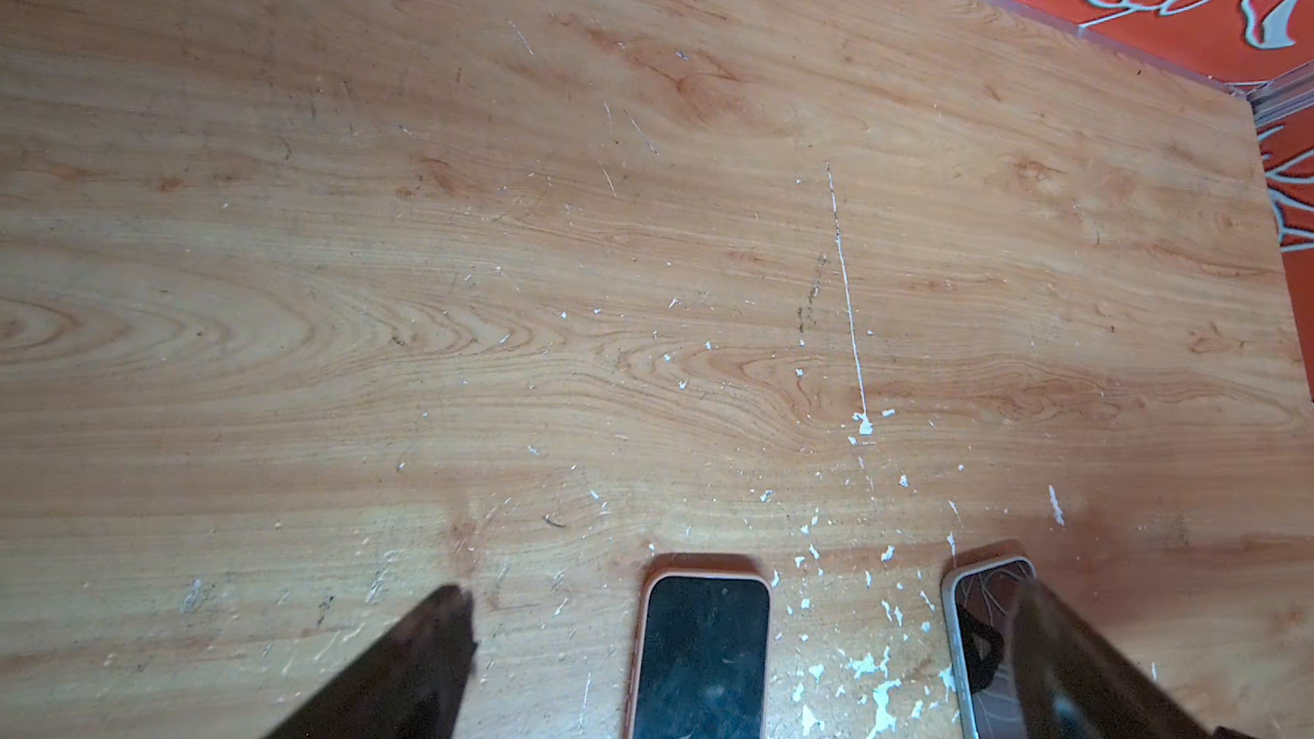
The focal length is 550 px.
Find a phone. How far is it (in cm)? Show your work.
Position in the image: (700, 659)
Endpoints: (631, 684), (763, 696)
Size in the image = sqrt((763 - 631)^2 + (696 - 684)^2) = 133 px
Physical size: about 7.3 cm
Distance from the camera = focal length * physical size / size in the image = 550 * 7.3 / 133 = 30.2 cm
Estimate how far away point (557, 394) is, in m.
0.302
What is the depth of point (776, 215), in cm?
37.6
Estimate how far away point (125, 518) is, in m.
0.230
